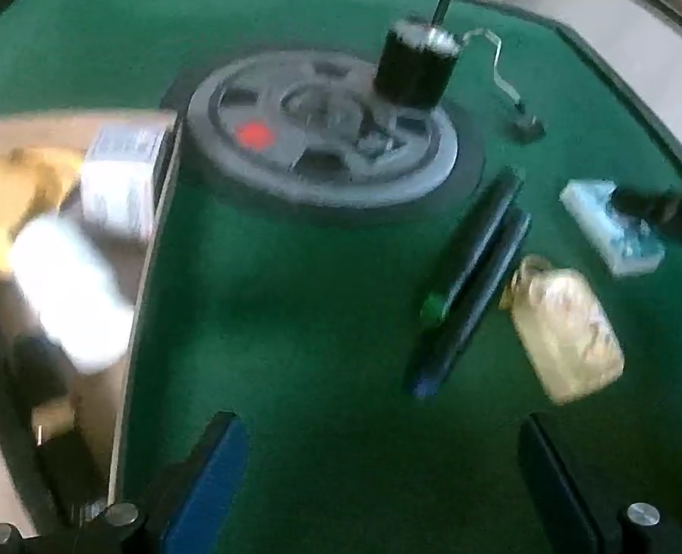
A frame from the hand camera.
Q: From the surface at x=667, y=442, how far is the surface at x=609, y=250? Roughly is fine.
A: 13 cm.
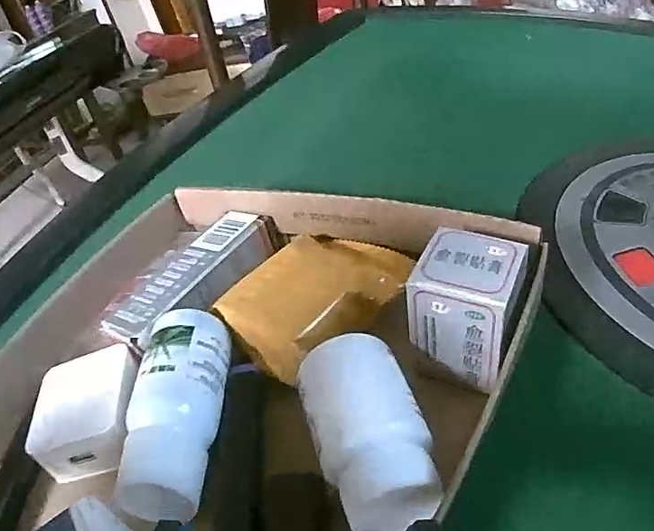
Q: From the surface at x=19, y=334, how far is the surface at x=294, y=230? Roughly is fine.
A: 14 cm.
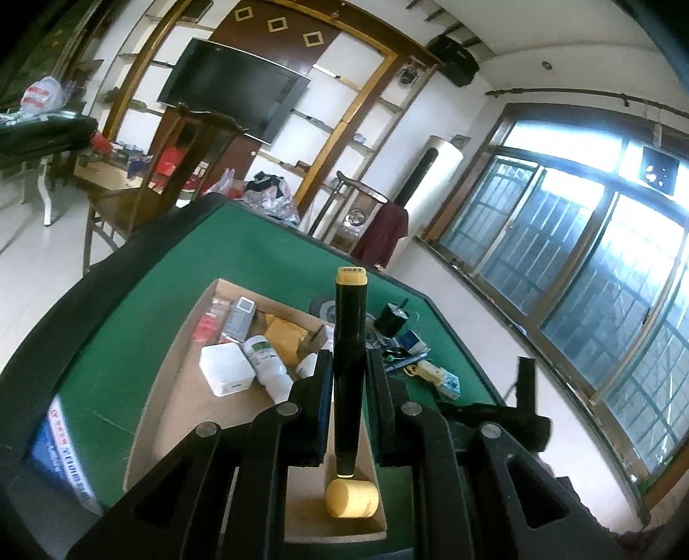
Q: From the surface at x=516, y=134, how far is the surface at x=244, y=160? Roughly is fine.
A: 236 cm.
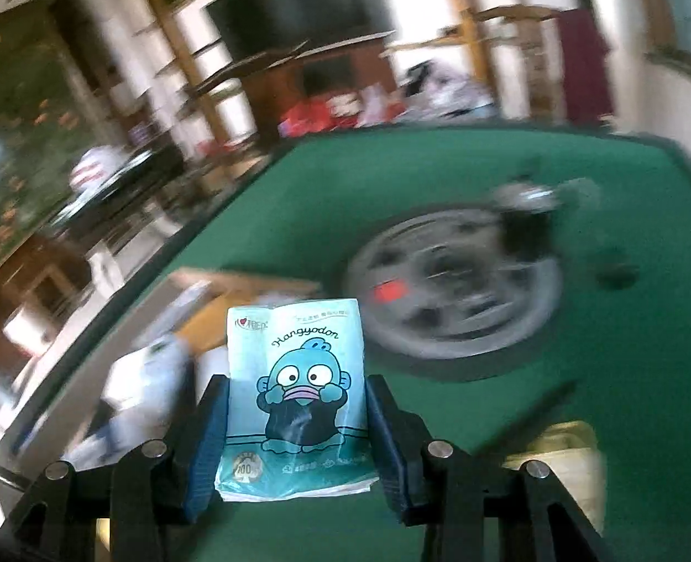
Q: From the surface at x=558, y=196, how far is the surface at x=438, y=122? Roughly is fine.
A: 34 cm.
